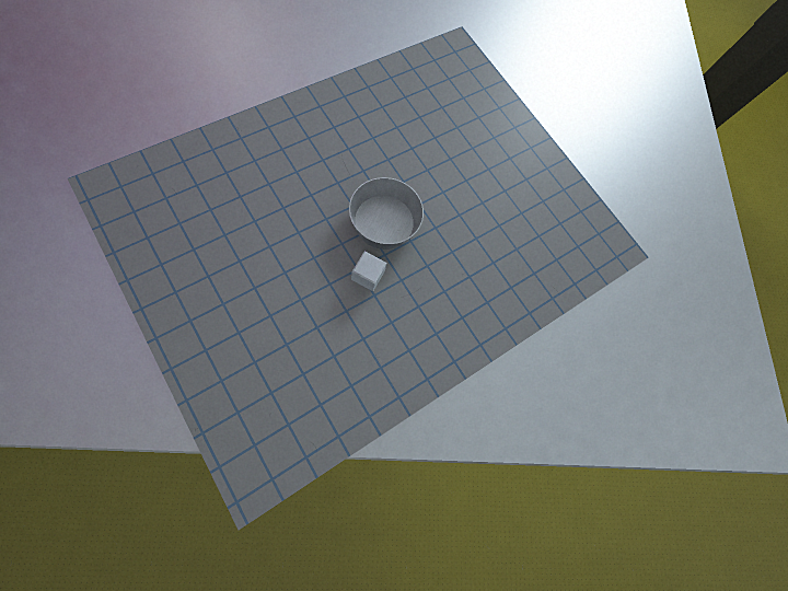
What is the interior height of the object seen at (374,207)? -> 27 mm.
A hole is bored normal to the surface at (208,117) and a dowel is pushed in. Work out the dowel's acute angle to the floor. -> 88 degrees.
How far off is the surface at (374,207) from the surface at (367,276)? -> 100 mm.
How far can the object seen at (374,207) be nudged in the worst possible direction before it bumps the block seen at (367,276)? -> 13 mm.
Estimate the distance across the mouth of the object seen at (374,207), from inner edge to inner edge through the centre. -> 81 mm.
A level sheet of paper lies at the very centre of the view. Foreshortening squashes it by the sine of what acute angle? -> 71 degrees.
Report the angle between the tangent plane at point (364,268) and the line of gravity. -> 89 degrees.
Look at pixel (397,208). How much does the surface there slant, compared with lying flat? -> 1 degree.
